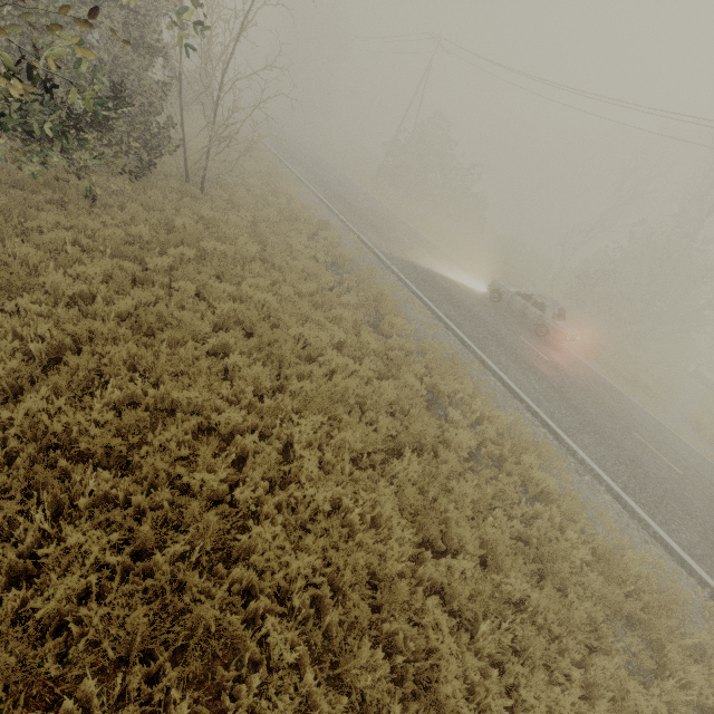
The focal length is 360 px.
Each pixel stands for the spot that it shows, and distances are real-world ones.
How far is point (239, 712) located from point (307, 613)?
3.67 feet

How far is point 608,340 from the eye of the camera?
20312 millimetres

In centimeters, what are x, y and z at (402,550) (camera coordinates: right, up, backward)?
(60, -257, -474)

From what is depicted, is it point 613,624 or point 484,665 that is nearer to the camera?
point 484,665

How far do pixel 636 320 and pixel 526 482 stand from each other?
22649 millimetres

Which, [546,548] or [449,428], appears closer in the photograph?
[546,548]

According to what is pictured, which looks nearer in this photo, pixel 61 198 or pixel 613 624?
pixel 613 624

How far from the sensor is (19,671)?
112 inches

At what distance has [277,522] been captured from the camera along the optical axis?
4621 millimetres

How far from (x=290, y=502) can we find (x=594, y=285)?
27351 millimetres

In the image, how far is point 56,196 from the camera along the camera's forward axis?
8633mm

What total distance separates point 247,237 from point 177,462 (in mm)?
8789

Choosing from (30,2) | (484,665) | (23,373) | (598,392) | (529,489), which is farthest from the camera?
(598,392)

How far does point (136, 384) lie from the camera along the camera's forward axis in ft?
18.8

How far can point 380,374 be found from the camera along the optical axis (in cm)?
860

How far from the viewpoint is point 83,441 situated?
4.21 meters

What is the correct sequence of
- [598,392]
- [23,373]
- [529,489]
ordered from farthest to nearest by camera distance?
[598,392] → [529,489] → [23,373]

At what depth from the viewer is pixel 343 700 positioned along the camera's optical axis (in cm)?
347

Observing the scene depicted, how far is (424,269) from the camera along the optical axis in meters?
16.6

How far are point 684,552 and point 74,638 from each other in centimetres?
1048

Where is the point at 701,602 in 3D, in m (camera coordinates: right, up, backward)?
(6.39, -4.57, -6.62)
